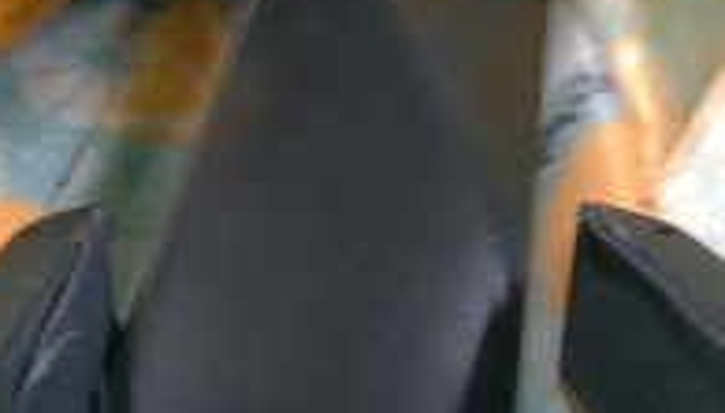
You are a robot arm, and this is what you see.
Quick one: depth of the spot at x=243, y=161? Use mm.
The camera is 100 mm from the spot at x=243, y=161.

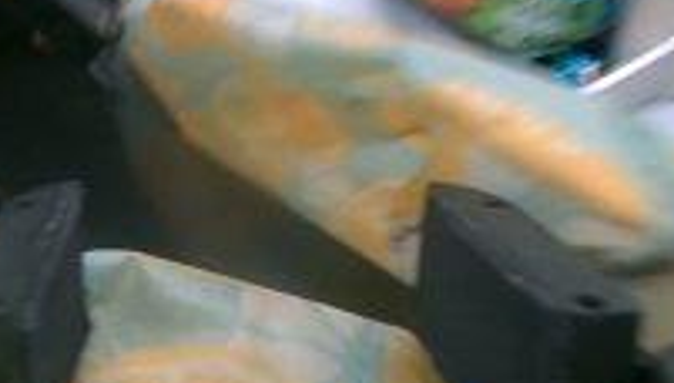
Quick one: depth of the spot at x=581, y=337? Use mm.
The camera is 77 mm from the spot at x=581, y=337.

